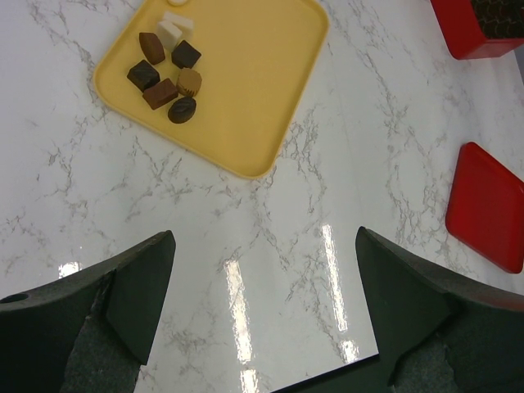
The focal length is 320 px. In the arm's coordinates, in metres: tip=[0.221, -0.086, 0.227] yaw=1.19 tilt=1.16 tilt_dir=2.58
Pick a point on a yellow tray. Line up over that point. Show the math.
Yellow tray: at (259, 45)
Where the gripper would land: (187, 261)
Offset right in the picture ≈ 0.078 m
Offset up in the picture ≈ 0.290 m
Picture right, in the arm's axes = (cos(yaw), sin(yaw)) = (cos(1.19), sin(1.19)) = (0.372, 0.928)
Picture up, in the arm's axes = (-sin(yaw), cos(yaw)) = (-0.928, 0.372)
Move = offset right × picture right + offset up × picture up = 0.078 × (0.372, 0.928) + 0.290 × (-0.928, 0.372) = (-0.240, 0.180) m
New position = tip + move = (0.221, -0.086) + (-0.240, 0.180) = (-0.019, 0.094) m
Distance to move = √((-0.240)² + 0.180²) = 0.300 m
Lined up before moving (within 0.02 m)? 0.300 ≥ 0.02, so no
